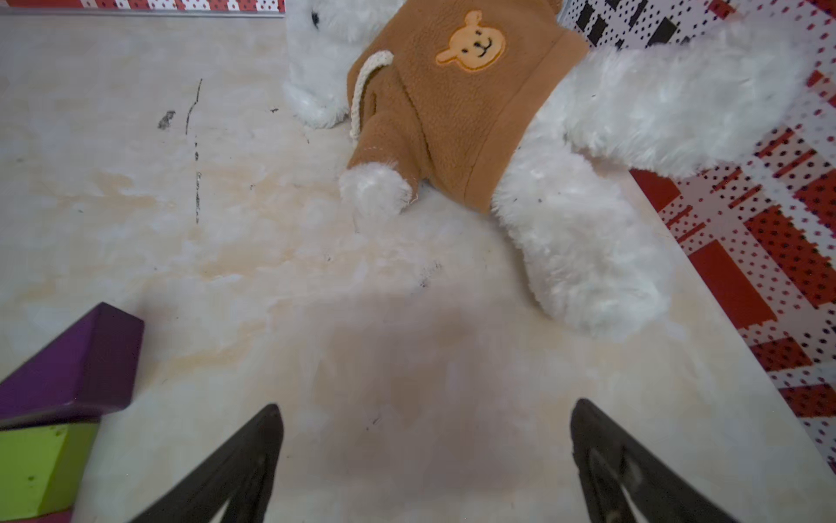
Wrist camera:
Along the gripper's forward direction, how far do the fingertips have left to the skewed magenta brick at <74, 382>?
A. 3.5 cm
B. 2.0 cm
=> B
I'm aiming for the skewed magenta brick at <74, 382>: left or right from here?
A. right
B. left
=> B
